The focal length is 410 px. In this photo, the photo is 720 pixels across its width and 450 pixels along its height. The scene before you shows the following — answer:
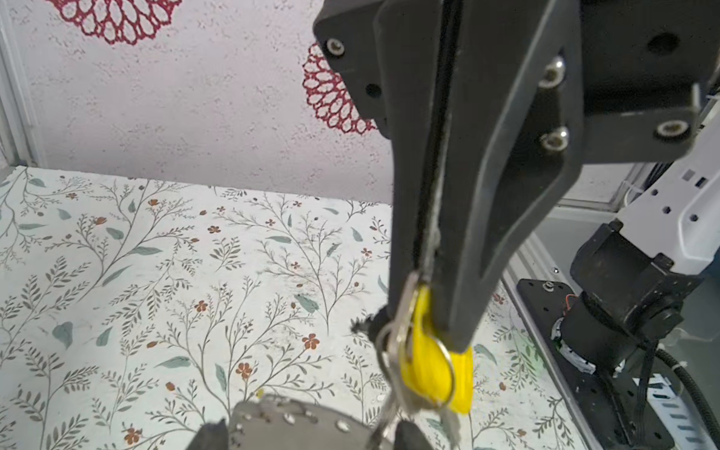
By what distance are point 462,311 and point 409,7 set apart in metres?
0.071

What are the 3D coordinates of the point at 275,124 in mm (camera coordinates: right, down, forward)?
(-142, -153, 640)

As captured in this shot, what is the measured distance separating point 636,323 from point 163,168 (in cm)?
66.3

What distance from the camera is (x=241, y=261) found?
1.641ft

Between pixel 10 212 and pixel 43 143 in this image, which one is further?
pixel 43 143

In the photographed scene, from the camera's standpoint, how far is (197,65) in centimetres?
57.3

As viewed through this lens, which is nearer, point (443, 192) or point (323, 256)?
point (443, 192)

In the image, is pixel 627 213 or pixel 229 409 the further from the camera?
pixel 627 213

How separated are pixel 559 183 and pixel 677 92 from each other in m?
0.034

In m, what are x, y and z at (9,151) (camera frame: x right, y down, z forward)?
(-0.557, -0.109, 0.577)

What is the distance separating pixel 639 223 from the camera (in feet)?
1.325

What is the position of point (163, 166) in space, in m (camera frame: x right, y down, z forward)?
(-0.340, -0.094, 0.658)

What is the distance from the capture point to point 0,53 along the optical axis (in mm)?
510

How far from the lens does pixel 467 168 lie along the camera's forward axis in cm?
8.9

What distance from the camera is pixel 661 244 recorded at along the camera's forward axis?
39.0 cm

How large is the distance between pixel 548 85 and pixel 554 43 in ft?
0.036

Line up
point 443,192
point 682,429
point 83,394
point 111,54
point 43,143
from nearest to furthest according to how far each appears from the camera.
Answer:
1. point 443,192
2. point 83,394
3. point 682,429
4. point 111,54
5. point 43,143

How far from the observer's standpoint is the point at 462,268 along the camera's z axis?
86 millimetres

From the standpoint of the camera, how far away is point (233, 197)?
59.8 centimetres

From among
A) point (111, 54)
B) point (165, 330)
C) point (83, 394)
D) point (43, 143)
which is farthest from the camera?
point (43, 143)

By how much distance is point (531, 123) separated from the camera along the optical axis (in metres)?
0.115

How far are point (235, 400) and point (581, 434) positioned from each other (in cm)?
33.1

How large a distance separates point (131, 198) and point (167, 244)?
0.375ft
